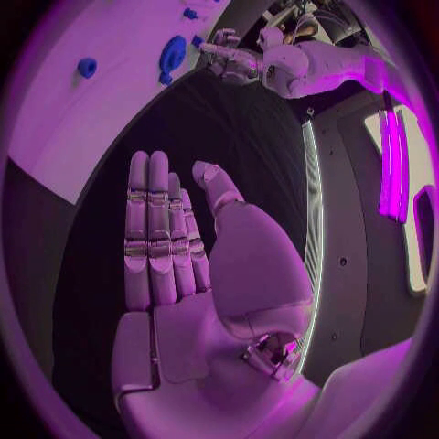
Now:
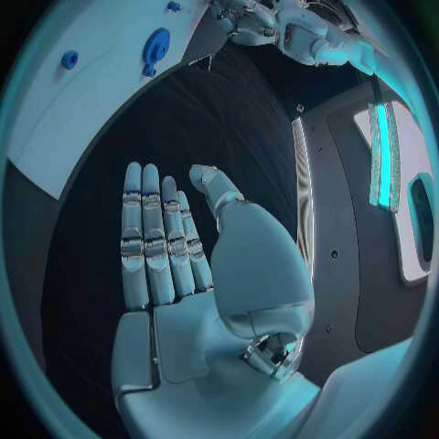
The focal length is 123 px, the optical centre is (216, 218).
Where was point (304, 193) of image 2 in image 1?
[314, 199]
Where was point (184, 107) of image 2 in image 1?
[195, 112]
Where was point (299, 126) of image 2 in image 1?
[309, 129]
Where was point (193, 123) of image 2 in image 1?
[205, 129]
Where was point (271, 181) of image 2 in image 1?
[281, 187]
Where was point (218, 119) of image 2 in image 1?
[229, 124]
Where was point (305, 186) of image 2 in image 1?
[314, 191]
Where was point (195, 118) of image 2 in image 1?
[206, 123]
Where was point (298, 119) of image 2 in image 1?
[308, 122]
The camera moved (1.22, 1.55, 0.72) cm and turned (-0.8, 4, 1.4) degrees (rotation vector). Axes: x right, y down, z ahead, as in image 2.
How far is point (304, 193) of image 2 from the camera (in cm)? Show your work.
Match in image 1: (314, 199)
Lens distortion: too large to triangulate
Depth by eye ≈ 148.9 cm
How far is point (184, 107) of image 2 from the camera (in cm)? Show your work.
Match in image 1: (195, 112)
Lens distortion: too large to triangulate
Depth by eye ≈ 63.1 cm
